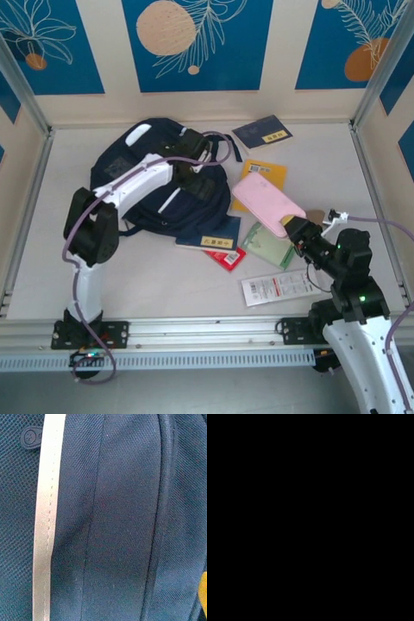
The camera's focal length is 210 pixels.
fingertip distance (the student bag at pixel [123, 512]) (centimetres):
4
